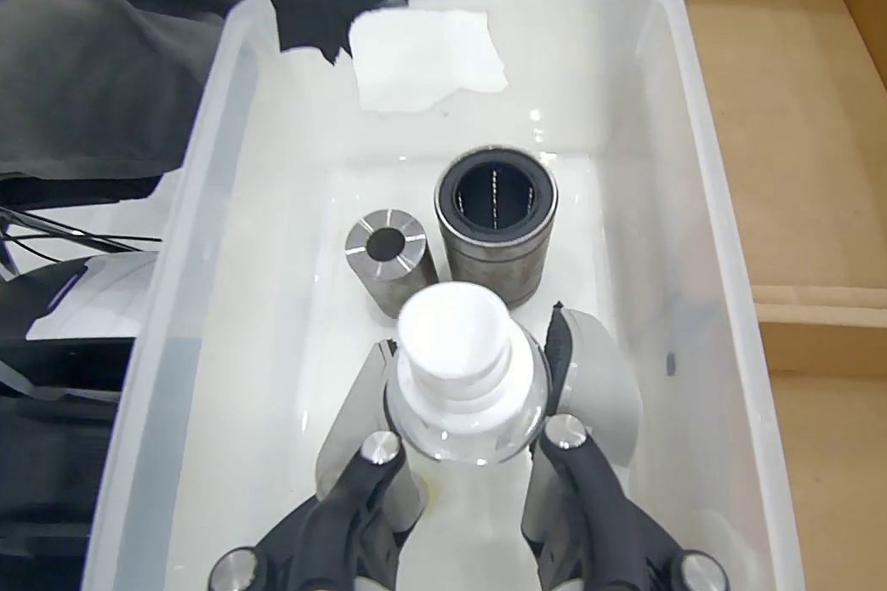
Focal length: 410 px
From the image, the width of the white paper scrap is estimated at two inches.
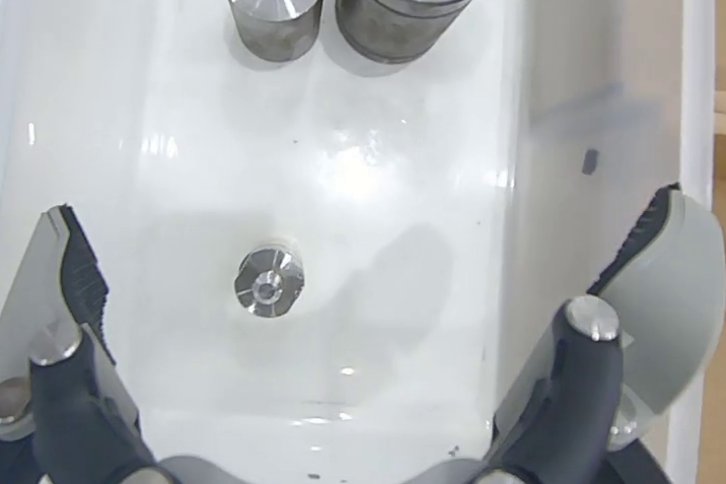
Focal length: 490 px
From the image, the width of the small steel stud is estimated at one inch.
